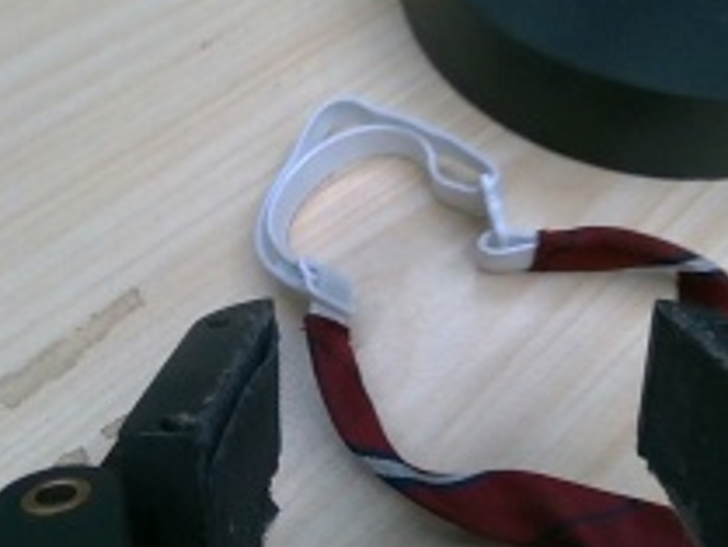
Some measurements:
- Tell me the distance from the viewpoint to the white plastic clasp seen at <325, 290>.
- 17.2 centimetres
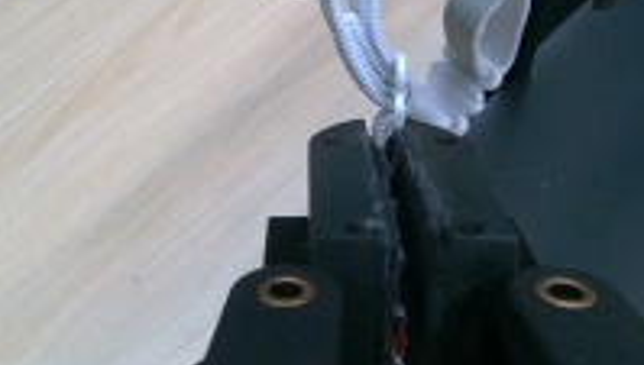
- Tell me the distance from the viewpoint to the surface at <231, 50>.
- 33.6 centimetres
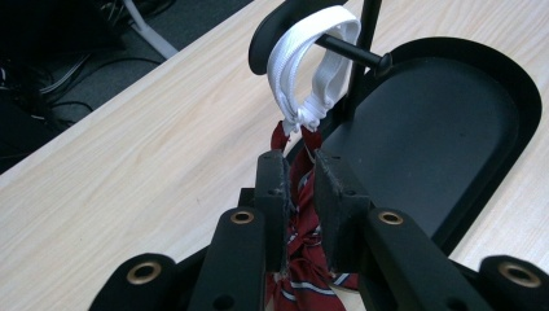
- Tell me the distance from the viewpoint to the peg seen at <352, 53>.
- 10.3 centimetres
